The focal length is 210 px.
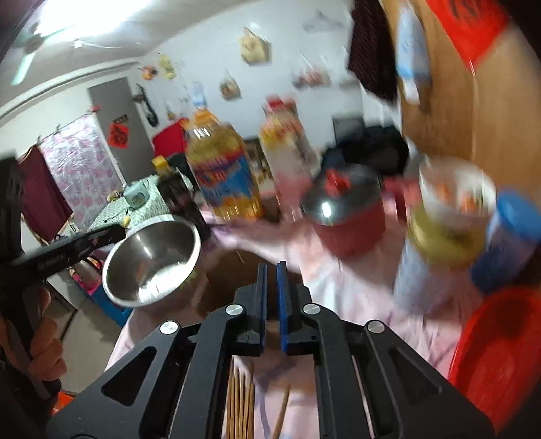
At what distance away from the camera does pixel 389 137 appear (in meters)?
0.637

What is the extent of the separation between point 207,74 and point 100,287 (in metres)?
2.512

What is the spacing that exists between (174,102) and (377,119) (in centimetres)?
254.4

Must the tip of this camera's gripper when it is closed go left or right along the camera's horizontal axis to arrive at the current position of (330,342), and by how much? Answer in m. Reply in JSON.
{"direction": "right", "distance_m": 0.019}

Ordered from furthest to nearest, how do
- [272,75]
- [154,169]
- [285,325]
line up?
[154,169] → [272,75] → [285,325]

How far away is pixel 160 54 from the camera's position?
6.177ft

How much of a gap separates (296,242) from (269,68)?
2.246m

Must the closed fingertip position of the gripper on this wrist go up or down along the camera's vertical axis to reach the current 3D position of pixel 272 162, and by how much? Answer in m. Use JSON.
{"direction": "up", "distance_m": 0.161}

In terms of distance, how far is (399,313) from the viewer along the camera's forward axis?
29.2 cm

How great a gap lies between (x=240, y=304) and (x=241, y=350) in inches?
0.82

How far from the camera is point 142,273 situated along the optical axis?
0.486 meters

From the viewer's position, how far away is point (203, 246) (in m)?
0.568

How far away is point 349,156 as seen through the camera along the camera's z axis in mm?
678

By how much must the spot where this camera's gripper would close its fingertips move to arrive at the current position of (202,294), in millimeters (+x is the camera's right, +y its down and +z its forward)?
(-99, 77, 142)

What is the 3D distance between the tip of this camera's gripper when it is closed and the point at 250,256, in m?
0.134

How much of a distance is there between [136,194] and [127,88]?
2074 millimetres

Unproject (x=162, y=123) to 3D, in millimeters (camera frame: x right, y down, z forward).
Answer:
(-1609, -1384, 2576)

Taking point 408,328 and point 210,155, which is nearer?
point 408,328

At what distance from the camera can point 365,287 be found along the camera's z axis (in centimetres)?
36.0

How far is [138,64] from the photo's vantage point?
1.957 metres

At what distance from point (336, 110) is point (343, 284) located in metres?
2.285

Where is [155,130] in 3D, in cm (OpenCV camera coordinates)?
(-175.0, -130.5, 262.0)

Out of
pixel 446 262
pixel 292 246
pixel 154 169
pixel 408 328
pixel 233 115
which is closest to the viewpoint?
pixel 446 262

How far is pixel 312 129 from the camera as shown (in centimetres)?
232.5

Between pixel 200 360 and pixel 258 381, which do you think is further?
pixel 258 381

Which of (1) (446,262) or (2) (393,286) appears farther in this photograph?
(2) (393,286)

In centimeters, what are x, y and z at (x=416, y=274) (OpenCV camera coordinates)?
(21.4, 8.6, 24.4)
